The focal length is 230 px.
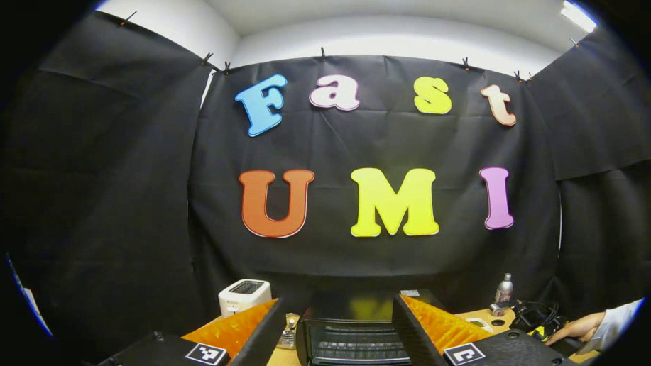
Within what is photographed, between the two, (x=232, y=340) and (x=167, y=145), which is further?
(x=167, y=145)

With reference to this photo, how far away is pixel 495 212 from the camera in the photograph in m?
0.739

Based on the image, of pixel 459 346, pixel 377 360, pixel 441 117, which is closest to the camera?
pixel 459 346

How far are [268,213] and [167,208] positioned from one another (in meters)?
0.423

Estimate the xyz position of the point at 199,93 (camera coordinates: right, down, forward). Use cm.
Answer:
(-61.5, -50.0, 89.6)

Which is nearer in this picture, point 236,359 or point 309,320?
point 236,359

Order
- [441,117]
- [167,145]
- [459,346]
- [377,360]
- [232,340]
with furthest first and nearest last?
[441,117], [167,145], [377,360], [232,340], [459,346]

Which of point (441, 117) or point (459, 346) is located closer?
point (459, 346)

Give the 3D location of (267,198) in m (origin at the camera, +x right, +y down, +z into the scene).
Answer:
(-0.227, 0.065, 0.871)

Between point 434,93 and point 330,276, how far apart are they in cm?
101.9

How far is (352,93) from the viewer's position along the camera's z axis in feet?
3.102

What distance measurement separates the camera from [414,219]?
804 millimetres

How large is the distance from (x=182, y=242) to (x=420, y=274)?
3.142ft

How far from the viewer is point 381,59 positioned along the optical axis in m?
0.965

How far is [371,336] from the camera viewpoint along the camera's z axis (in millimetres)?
453

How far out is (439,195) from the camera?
0.815 meters

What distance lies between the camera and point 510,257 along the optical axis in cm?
69.1

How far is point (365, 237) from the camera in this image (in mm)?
804

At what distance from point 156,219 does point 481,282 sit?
1336 mm

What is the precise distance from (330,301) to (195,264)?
66.2cm

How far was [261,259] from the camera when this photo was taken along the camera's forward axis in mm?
803

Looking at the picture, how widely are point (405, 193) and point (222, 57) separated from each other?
1.294 m

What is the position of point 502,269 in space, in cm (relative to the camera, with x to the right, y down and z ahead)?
(76.0, 41.0, 68.6)
